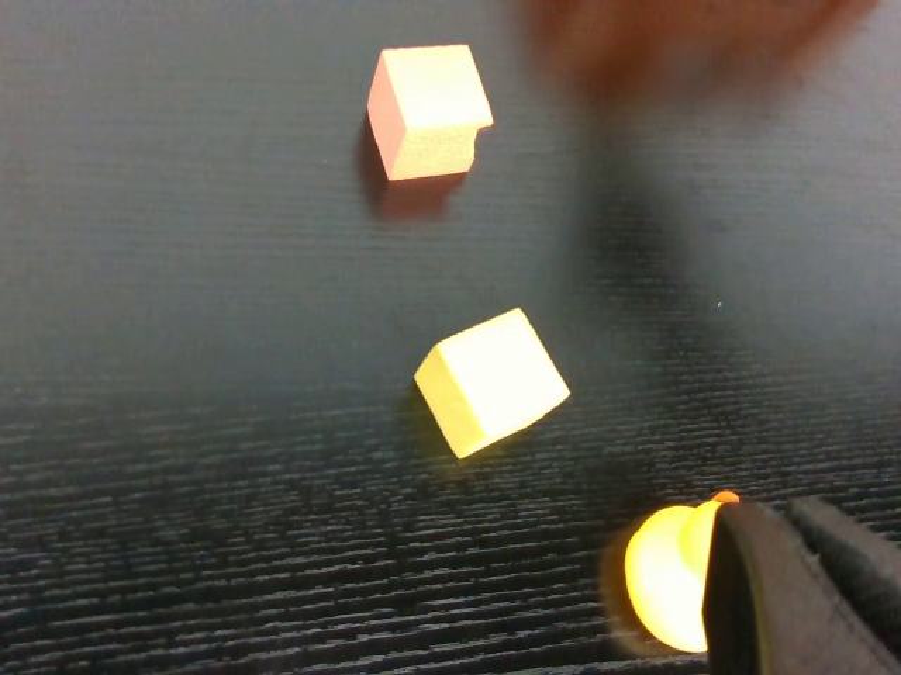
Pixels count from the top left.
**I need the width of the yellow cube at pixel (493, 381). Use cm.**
5.0 cm wide.

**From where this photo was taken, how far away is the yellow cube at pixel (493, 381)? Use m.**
Looks like 0.296 m.

